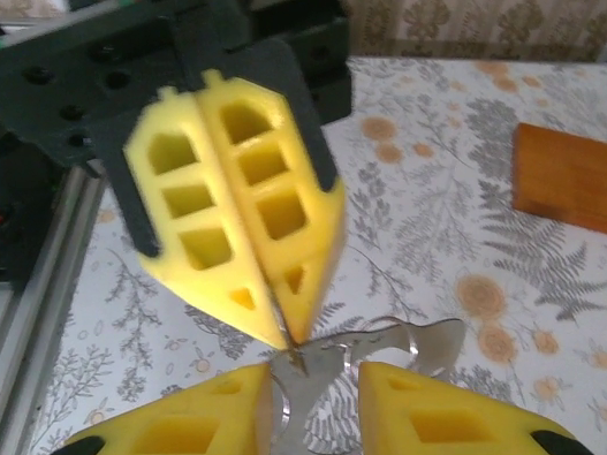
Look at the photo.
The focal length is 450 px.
Q1. How much distance separates the camera from point [501, 179]?
A1. Point [501, 179] sits about 453 millimetres away.

Q2. Where along the depth axis is point [571, 134], counting from the camera?
A2. 477 millimetres from the camera.

Q3. Which one's nearer, point [59, 75] or point [406, 236]?
A3. The nearer one is point [59, 75].

Q4. Distance from point [59, 75] to point [532, 253]?
A4. About 394 millimetres apart.

Q5. the depth at point [532, 253]?
A5. It's 396 millimetres away.

Q6. From this vantage point, how far off is point [517, 418]?
A6. It's about 67 millimetres away.

Q7. What depth does the camera see point [167, 429] at?
A7. Close to 72 millimetres.

